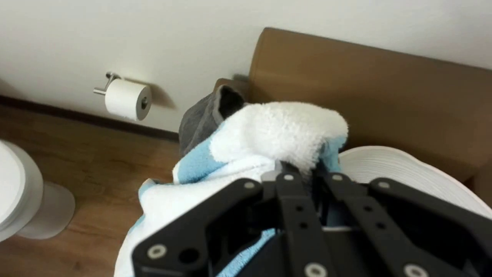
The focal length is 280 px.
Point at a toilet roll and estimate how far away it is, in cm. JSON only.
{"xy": [124, 100], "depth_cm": 90.4}
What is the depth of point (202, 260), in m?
0.086
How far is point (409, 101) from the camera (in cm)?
56.4
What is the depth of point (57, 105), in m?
1.362
